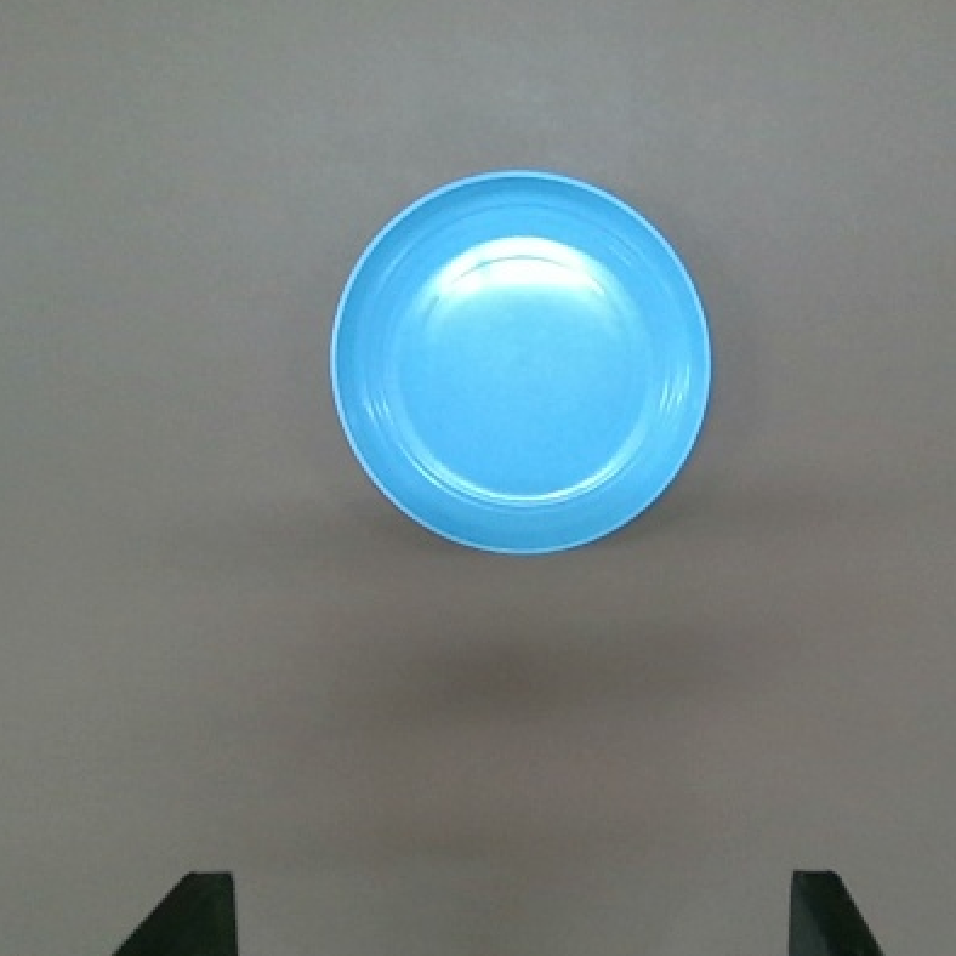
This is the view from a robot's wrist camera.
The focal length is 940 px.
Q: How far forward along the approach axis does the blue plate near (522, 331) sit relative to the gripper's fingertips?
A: 353 millimeters or so.
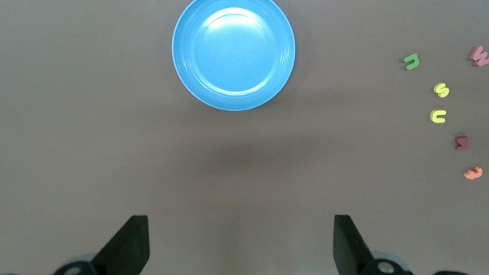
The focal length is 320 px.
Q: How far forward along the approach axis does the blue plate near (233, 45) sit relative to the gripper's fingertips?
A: 367 millimeters or so.
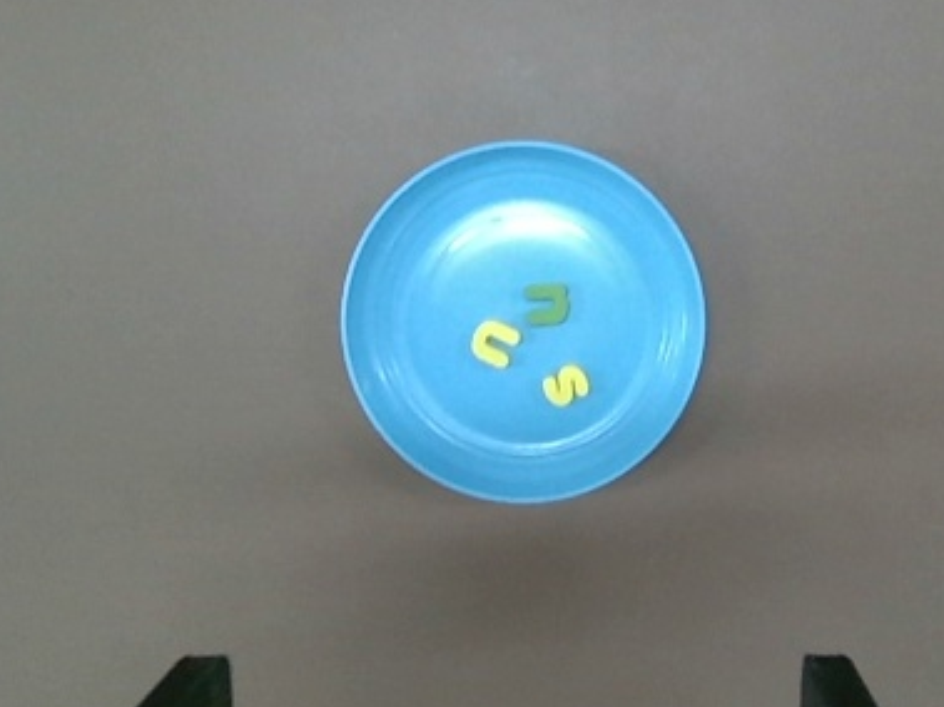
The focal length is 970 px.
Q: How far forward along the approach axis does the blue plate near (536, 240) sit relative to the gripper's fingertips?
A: 382 millimeters or so.
